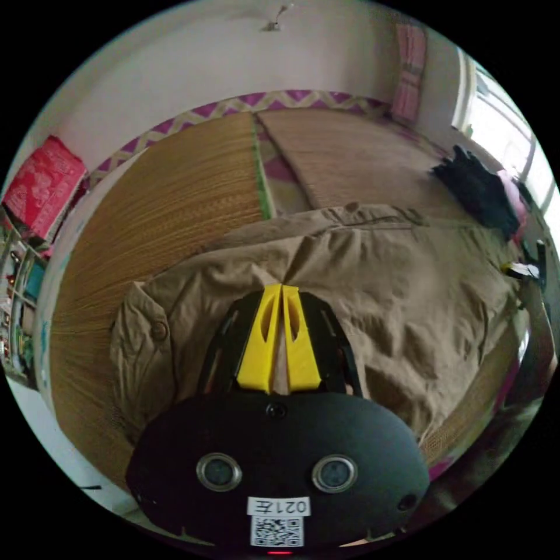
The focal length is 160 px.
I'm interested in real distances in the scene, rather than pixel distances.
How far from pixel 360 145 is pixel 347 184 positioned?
1.233 ft

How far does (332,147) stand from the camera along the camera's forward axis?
0.456 metres

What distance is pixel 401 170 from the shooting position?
0.395 meters

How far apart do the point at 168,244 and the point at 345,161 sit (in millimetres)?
540

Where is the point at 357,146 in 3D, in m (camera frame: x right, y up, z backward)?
(0.294, 0.544, -0.473)

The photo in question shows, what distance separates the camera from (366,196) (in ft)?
1.058

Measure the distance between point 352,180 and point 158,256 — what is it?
49.4cm

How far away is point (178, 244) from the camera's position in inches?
11.98

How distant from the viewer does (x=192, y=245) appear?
0.300 m

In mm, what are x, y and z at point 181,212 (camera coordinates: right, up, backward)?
(-261, 185, -352)

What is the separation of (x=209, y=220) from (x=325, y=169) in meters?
0.330

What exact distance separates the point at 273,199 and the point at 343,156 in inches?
12.70

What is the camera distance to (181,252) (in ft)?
0.967

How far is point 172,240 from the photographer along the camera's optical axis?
311mm

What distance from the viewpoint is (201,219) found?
331 mm

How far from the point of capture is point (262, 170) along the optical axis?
396 millimetres

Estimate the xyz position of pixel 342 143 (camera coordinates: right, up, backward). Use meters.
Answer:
(0.228, 0.545, -0.478)
